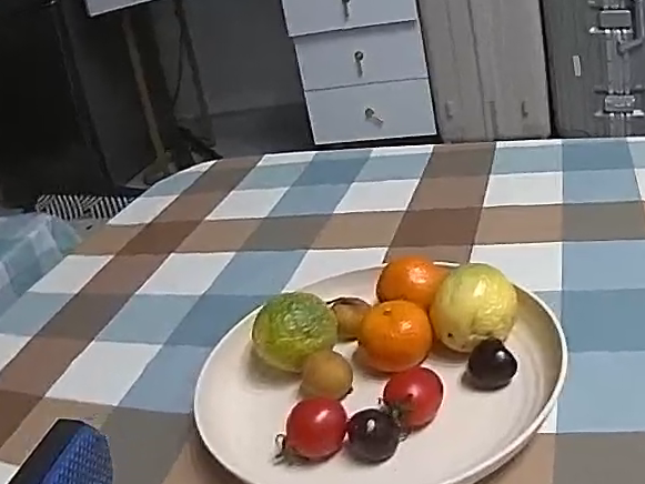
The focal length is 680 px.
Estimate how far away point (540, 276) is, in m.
0.472
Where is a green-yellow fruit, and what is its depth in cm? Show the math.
Location: (293, 331)
Opposite edges: (255, 360), (327, 304)
Apparent span = √((327 - 255)² + (360 - 304)²) = 91 px
Physical span ≈ 5.4 cm
Depth = focal length × physical span / apparent span = 680 × 5.4 / 91 = 40.4 cm
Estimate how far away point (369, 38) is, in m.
1.879
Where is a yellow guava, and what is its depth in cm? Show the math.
Location: (475, 309)
Opposite edges: (431, 322), (516, 288)
Apparent span = √((516 - 431)² + (322 - 288)²) = 92 px
Physical span ≈ 5.3 cm
Depth = focal length × physical span / apparent span = 680 × 5.3 / 92 = 39.2 cm
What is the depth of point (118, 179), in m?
2.262
